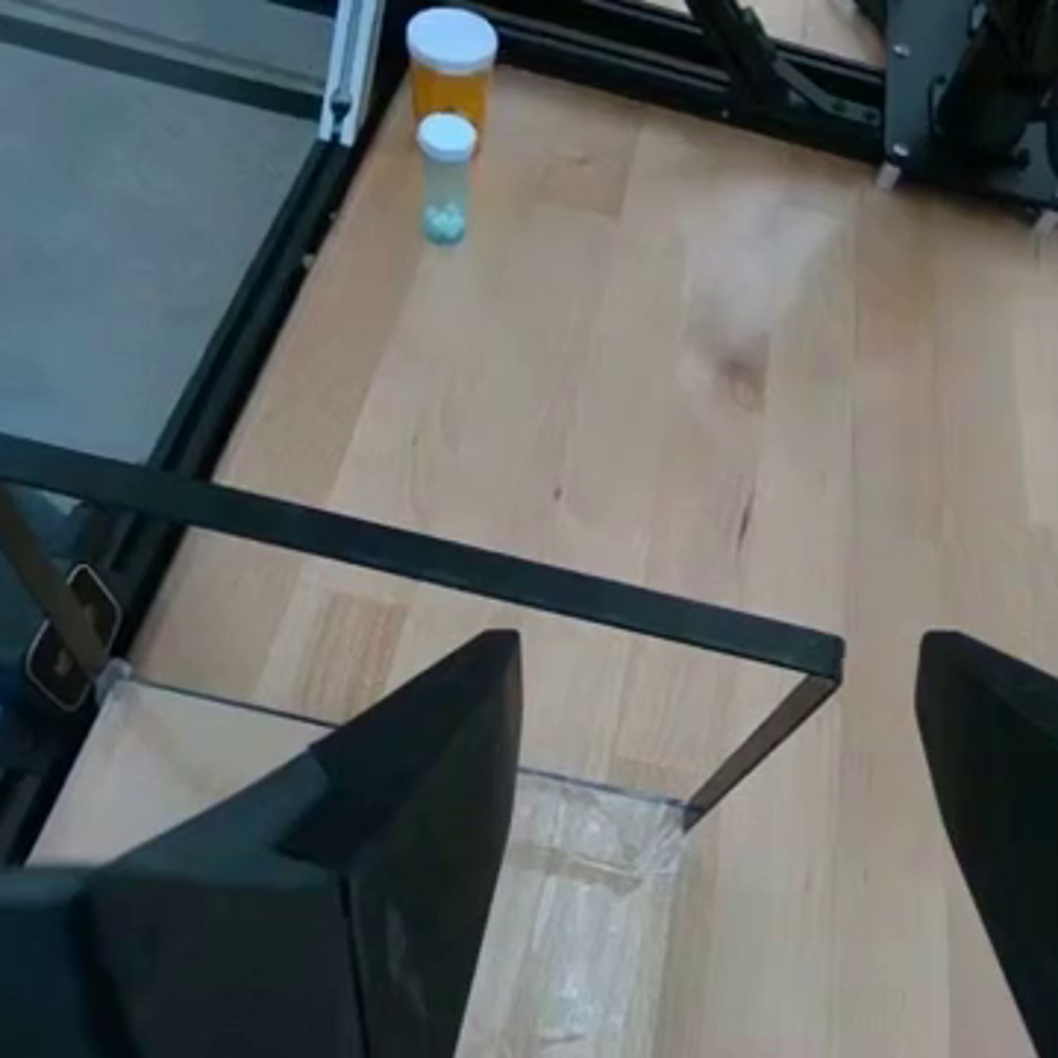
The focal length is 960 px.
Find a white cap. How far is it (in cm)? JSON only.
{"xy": [448, 57], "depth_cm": 48.0}
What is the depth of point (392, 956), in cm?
6.7
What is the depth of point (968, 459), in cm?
49.5
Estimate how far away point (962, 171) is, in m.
0.58
